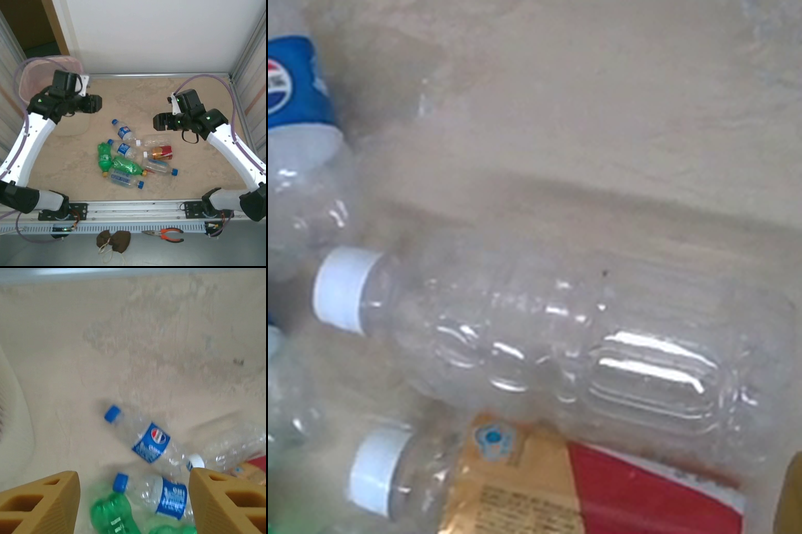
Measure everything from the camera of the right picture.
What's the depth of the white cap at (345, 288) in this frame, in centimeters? 29.2 cm
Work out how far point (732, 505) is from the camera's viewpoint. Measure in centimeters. 25.7 cm
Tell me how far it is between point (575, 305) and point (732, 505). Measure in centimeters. 7.4 cm
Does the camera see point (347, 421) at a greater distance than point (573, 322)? yep
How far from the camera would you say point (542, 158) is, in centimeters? 32.9 cm
